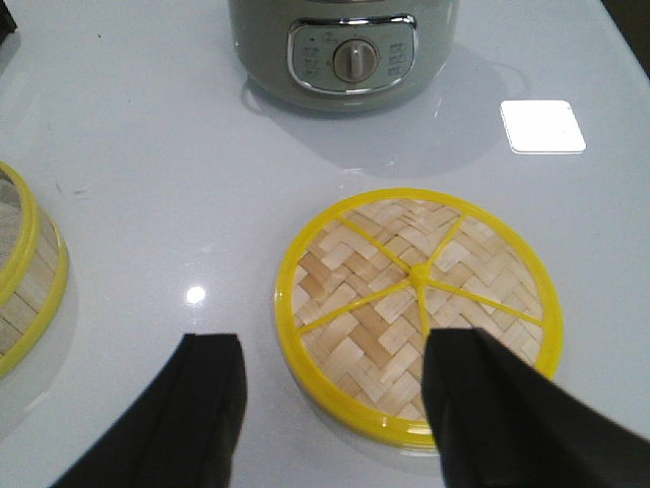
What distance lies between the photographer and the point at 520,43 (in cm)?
62.4

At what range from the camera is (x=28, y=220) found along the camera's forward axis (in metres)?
0.381

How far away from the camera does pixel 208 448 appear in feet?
0.258

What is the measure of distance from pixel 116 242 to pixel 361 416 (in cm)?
26.2

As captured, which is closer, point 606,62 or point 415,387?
point 415,387

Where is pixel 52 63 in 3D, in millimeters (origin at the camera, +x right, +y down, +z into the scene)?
(-323, -202, 605)

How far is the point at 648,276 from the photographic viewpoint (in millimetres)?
424

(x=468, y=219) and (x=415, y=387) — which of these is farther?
(x=468, y=219)

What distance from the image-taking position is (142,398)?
0.089 metres

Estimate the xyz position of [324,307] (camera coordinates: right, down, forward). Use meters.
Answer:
(0.002, 0.057, 0.377)

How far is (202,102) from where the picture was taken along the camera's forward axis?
22.07 inches

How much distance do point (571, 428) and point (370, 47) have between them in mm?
425

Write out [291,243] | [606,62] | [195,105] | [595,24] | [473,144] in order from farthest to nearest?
[595,24] > [606,62] > [195,105] > [473,144] > [291,243]

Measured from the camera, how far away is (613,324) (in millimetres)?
398

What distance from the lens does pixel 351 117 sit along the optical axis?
0.544 meters

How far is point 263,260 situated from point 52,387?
0.602 feet

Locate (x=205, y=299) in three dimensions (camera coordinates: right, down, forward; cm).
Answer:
(-9.6, 5.5, 41.2)

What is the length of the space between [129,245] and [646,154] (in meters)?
0.510

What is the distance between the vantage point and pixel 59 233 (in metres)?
0.439

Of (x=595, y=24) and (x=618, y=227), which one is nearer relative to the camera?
(x=618, y=227)

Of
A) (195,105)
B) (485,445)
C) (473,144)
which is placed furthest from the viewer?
(195,105)

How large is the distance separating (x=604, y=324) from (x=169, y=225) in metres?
0.376

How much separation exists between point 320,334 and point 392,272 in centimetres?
7.2
